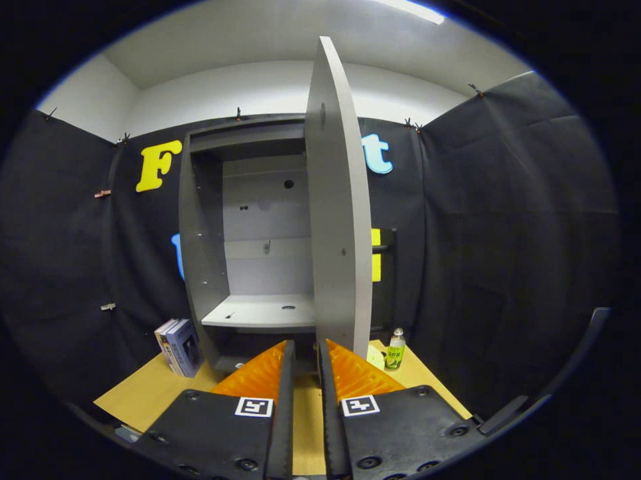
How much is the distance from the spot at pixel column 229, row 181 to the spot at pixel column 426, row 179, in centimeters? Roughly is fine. 100cm
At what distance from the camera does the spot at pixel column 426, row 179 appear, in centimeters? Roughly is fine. 108cm
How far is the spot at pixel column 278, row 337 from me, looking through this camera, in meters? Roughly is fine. 0.77m
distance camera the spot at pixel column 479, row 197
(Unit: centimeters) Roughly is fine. 79cm
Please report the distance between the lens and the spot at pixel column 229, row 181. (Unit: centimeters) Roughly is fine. 78cm
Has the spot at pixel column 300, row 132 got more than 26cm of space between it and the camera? yes
